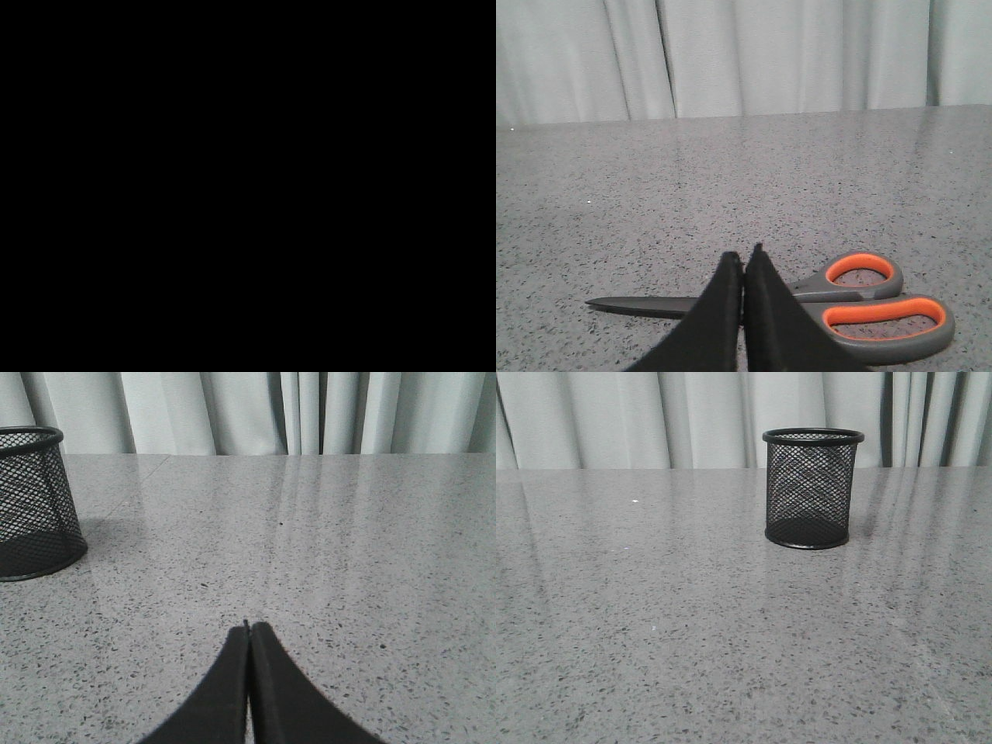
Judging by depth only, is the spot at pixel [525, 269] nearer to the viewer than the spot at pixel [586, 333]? no
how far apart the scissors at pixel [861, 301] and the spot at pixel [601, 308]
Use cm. Estimated: 14.8 cm.
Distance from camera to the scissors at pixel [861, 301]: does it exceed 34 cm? no
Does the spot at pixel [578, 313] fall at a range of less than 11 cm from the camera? no
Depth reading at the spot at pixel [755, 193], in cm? 35.5 cm from the camera.
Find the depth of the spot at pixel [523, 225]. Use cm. The spot at pixel [523, 225] sits about 31.7 cm away.
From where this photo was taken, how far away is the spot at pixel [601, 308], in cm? It's roughly 22.8 cm from the lens.
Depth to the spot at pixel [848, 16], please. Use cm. Around 56.4 cm.
